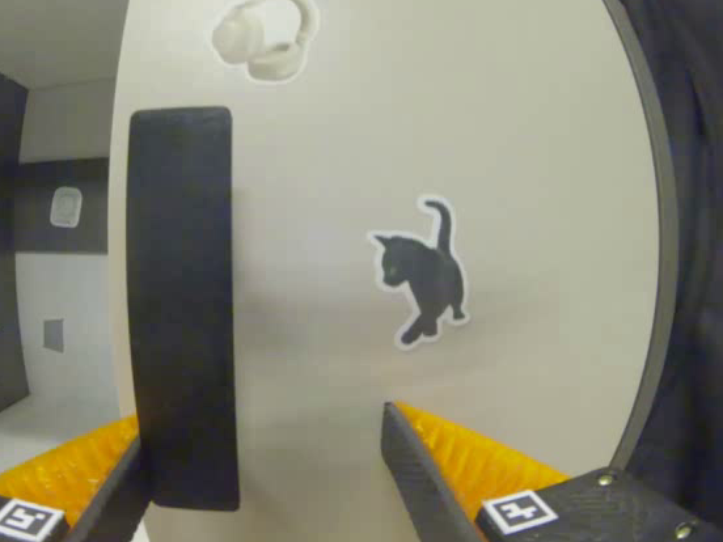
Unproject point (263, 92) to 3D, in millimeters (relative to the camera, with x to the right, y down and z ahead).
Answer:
(-33, -73, 135)

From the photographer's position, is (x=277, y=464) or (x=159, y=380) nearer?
(x=159, y=380)

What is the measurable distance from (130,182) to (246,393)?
0.09 m

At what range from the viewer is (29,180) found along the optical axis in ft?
1.21

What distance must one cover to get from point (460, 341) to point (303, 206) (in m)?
0.08

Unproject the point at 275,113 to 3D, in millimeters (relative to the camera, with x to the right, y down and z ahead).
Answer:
(-29, -63, 136)

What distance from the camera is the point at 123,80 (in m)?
0.12

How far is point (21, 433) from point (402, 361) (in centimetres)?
38.3

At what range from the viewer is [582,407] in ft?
0.57

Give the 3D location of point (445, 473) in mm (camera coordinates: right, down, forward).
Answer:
(26, 63, 103)

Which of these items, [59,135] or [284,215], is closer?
[284,215]

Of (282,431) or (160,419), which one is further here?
(282,431)

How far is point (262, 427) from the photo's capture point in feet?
0.48

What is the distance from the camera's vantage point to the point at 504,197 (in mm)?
156

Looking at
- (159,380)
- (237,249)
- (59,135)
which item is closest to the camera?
(159,380)

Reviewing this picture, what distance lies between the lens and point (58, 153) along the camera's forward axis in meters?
0.38

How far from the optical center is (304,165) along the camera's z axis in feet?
0.46

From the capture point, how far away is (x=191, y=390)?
0.361 ft

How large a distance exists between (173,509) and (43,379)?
1.268ft

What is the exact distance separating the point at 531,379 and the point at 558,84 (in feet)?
0.48

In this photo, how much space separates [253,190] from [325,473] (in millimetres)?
128

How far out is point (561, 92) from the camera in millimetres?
159

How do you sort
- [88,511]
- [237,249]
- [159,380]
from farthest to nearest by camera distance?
[237,249] → [159,380] → [88,511]
